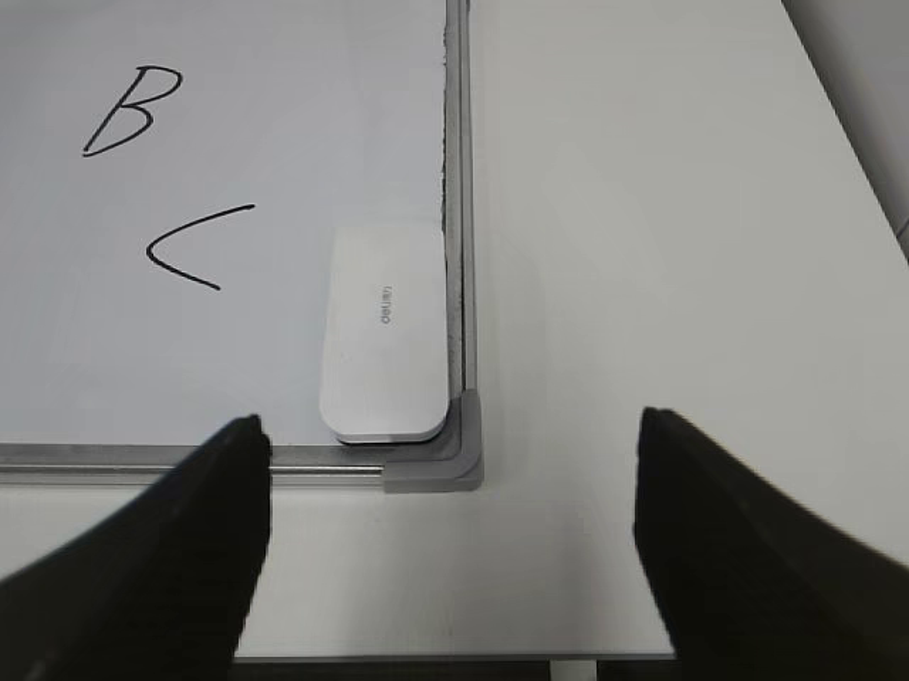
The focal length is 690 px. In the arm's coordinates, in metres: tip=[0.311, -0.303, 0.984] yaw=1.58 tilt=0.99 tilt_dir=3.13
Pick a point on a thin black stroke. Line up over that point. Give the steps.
Thin black stroke: pixel (149, 251)
Where the gripper would land: (431, 639)
Gap right in the image: about -0.165 m
Gap up in the image: about 0.213 m
Image right, in the arm's axes = (cos(yaw), sin(yaw)) = (cos(1.58), sin(1.58)) = (-0.009, 1.000)
Image up, in the arm's axes = (-sin(yaw), cos(yaw)) = (-1.000, -0.009)
Move = gap right * image right + gap up * image up = -0.165 * (-0.009, 1.000) + 0.213 * (-1.000, -0.009) = (-0.212, -0.167) m
Target = tip + move = (0.311, -0.303) + (-0.212, -0.167) = (0.099, -0.470) m
Length of the move = sqrt((-0.212)^2 + (-0.167)^2) = 0.270 m
Lined up before moving (within 0.02 m)? 0.270 >= 0.02, so no
